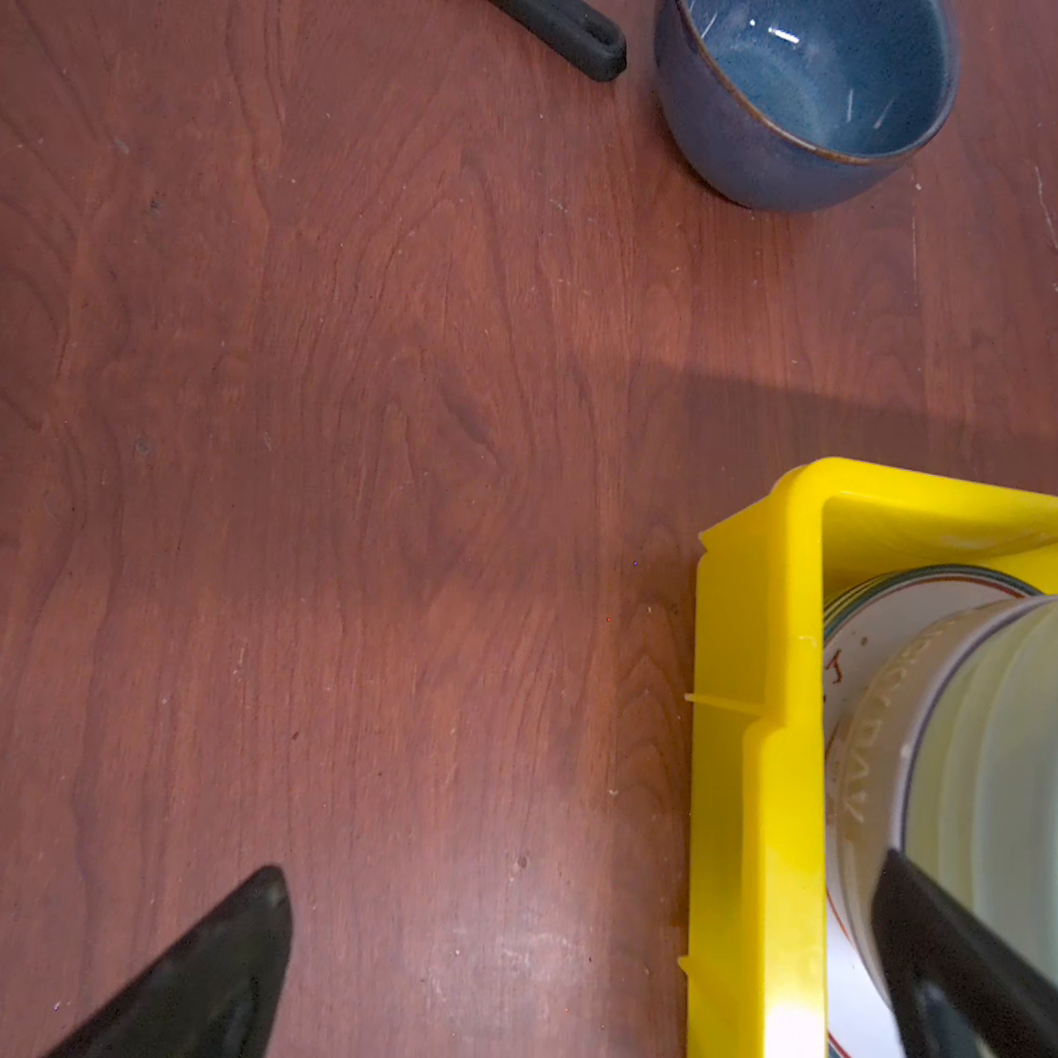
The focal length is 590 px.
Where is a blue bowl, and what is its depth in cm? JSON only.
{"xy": [803, 90], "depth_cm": 32.1}
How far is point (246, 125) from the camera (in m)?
0.25
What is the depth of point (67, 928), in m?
0.20
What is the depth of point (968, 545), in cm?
22.1
